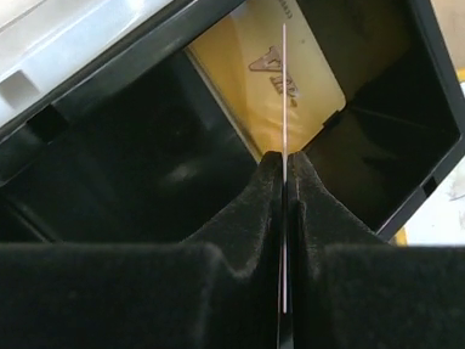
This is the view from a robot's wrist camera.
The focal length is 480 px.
Forward gap along the approach axis between gripper tips and the gold card (centimeters)? No need to be exact. Don't use digits.
seven centimetres
Need to know: does aligning with the gold card require a leftward move of the jaws? Reply YES or NO.
YES
